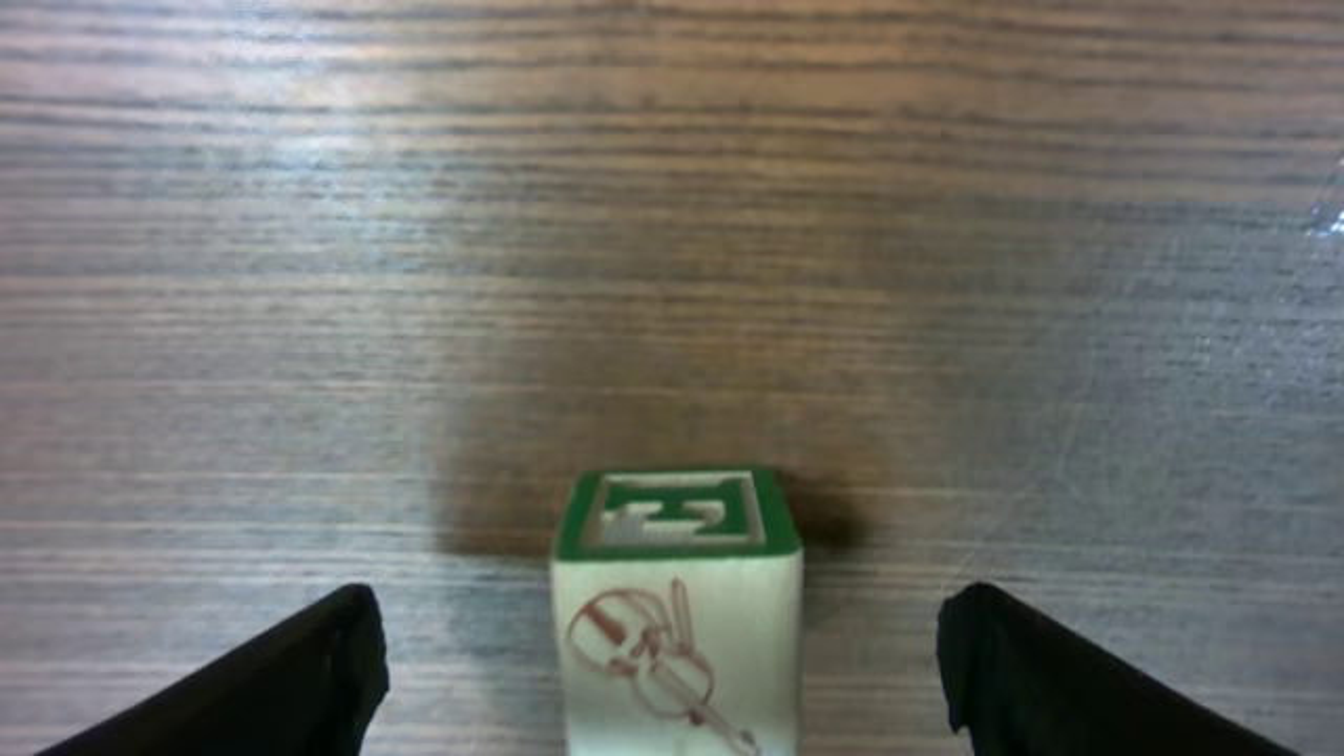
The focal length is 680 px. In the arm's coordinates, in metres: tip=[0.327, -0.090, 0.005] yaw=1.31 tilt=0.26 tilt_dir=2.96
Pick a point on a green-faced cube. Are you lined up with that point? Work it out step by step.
Green-faced cube: at (679, 549)
Going straight down, the gripper lands at: (667, 620)
Gap right in the picture ≈ 0.002 m
Gap up in the picture ≈ 0.016 m
Picture right, in the arm's axes = (cos(yaw), sin(yaw)) = (cos(1.31), sin(1.31)) = (0.258, 0.966)
Picture up, in the arm's axes = (-sin(yaw), cos(yaw)) = (-0.966, 0.258)
Move = gap right × picture right + gap up × picture up = 0.002 × (0.258, 0.966) + 0.016 × (-0.966, 0.258) = (-0.015, 0.006) m
Target = tip + move = (0.327, -0.090) + (-0.015, 0.006) = (0.312, -0.084) m
Length of the move = √((-0.015)² + 0.006²) = 0.016 m
Lined up (within 0.02 m)? 0.016 < 0.02, so yes
